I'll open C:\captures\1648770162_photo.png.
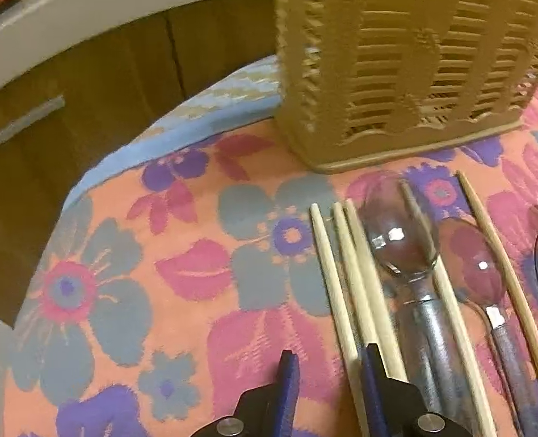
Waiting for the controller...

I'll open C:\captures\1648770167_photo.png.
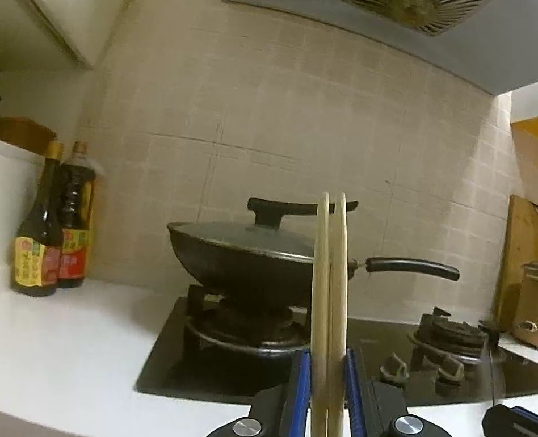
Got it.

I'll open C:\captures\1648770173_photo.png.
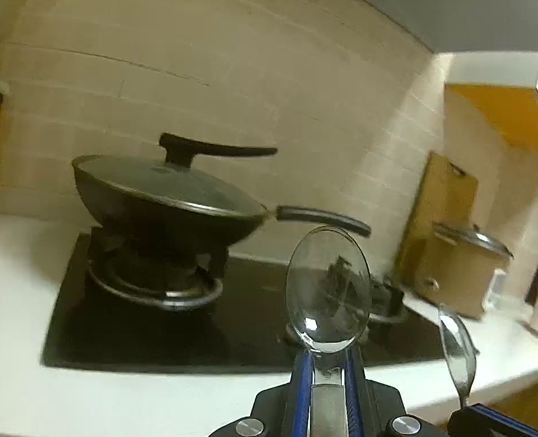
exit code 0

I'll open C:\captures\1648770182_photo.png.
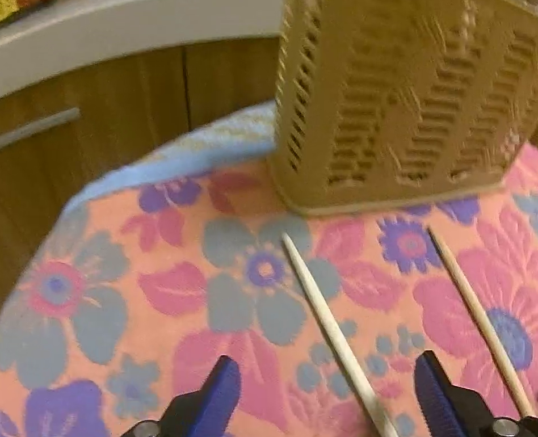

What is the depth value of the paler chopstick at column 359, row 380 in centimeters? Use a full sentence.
The camera is separated from the paler chopstick at column 359, row 380 by 13.0 cm.
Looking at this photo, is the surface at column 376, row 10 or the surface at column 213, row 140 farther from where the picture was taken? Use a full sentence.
Of the surface at column 376, row 10 and the surface at column 213, row 140, the one with the larger depth is the surface at column 213, row 140.
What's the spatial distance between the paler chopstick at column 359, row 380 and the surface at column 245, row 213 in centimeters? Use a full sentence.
The straight-line distance between the paler chopstick at column 359, row 380 and the surface at column 245, row 213 is 11.3 cm.
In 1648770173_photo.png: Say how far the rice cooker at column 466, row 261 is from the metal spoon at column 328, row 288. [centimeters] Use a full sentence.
The vector from the rice cooker at column 466, row 261 to the metal spoon at column 328, row 288 has a length of 85.2 cm.
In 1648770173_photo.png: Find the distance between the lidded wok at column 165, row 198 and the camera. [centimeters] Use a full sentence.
The camera is separated from the lidded wok at column 165, row 198 by 38.4 cm.
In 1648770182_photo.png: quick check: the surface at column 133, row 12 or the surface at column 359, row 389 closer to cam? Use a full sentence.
In the comparison between the surface at column 133, row 12 and the surface at column 359, row 389, the closer to the camera is the surface at column 359, row 389.
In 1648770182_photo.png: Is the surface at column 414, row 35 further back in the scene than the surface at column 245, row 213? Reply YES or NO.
NO
